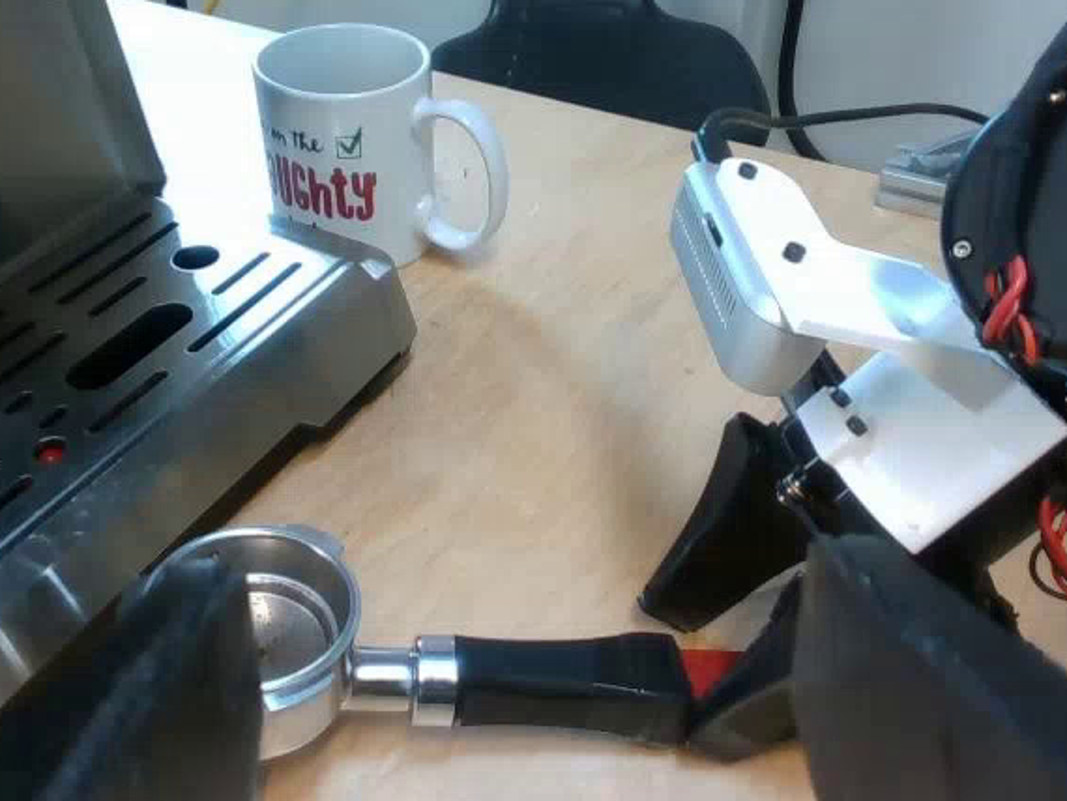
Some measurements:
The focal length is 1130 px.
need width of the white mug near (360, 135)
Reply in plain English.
My estimate is 0.105 m.
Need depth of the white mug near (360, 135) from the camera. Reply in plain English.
I'd say 0.502 m.
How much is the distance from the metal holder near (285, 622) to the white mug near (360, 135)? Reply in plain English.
About 0.247 m, straight-line.
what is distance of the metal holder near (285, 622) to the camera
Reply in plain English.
Estimated at 0.331 m.
